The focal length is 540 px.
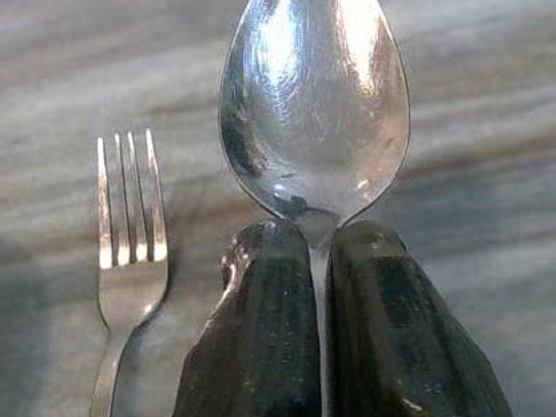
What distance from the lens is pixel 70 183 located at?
211mm

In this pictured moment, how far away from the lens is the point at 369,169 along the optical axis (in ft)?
0.397

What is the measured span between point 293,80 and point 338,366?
69 millimetres

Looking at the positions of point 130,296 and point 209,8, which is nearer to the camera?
point 130,296

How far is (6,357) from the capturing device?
0.510ft

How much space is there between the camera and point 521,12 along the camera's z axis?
24.6 centimetres

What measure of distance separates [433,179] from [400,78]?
64 mm

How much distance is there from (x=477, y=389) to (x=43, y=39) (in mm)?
331

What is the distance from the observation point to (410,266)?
0.082 meters

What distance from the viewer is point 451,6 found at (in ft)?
0.861

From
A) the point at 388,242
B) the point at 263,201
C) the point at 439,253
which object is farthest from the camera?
the point at 439,253

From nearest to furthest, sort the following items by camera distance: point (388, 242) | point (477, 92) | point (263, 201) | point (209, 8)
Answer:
point (388, 242)
point (263, 201)
point (477, 92)
point (209, 8)

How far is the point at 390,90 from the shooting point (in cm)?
12.3

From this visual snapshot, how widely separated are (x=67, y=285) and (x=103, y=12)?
0.729 feet

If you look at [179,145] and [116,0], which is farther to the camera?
[116,0]

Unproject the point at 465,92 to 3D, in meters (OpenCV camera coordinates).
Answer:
(0.072, -0.044, 0.211)

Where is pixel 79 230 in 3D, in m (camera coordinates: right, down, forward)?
(-0.070, 0.008, 0.190)

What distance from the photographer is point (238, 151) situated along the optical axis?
4.77 inches

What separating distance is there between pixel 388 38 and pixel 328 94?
0.020m

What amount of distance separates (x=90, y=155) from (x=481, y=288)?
15.9cm

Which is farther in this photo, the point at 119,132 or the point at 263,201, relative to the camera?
the point at 119,132

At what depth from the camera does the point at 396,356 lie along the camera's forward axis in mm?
64

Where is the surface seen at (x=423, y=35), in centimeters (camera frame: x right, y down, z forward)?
(6.5, -7.8, 24.7)
